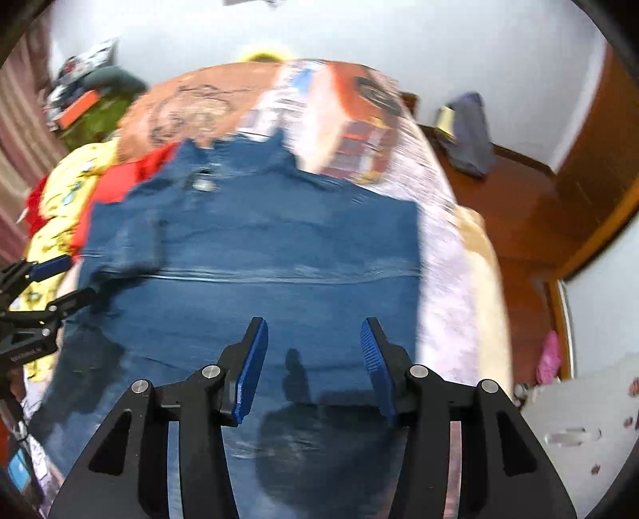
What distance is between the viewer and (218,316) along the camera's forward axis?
20.0 centimetres

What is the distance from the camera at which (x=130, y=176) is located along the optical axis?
0.386 meters

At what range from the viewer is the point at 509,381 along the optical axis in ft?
0.637

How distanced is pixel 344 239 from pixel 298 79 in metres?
0.447

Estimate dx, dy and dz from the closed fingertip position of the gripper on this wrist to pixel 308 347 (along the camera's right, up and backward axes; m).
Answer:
(-0.004, -0.025, -0.048)

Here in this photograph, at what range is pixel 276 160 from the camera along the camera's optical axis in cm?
28.7

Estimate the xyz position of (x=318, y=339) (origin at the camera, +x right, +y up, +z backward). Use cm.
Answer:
(0.5, -5.7, -18.0)

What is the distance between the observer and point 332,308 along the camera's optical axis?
192mm

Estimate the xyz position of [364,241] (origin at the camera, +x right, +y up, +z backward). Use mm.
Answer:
(46, 20, -215)

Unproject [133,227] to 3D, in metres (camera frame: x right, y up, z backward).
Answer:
(-0.195, 0.040, -0.218)

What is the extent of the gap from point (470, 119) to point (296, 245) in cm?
128.7

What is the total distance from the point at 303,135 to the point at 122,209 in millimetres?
332

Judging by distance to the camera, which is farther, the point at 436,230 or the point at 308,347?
the point at 436,230

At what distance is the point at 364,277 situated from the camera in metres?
0.200

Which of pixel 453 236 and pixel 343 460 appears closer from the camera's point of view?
pixel 343 460

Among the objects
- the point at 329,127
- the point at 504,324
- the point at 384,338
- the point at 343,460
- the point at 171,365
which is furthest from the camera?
the point at 329,127

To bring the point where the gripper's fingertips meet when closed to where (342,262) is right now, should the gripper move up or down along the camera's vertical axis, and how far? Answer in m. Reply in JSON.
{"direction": "up", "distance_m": 0.038}

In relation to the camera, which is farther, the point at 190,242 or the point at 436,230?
the point at 436,230

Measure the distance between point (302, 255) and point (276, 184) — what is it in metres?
0.108

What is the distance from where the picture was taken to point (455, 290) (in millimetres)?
220

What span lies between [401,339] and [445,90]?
1454mm

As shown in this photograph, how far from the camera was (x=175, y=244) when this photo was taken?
0.770ft

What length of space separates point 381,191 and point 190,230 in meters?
0.242

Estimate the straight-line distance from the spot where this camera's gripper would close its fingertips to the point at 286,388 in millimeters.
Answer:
71

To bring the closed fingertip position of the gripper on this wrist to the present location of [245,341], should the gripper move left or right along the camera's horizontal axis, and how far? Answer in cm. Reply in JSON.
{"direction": "left", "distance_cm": 2.8}

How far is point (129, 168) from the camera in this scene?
39.6cm

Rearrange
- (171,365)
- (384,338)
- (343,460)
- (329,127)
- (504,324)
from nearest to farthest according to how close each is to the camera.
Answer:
(384,338)
(343,460)
(171,365)
(504,324)
(329,127)
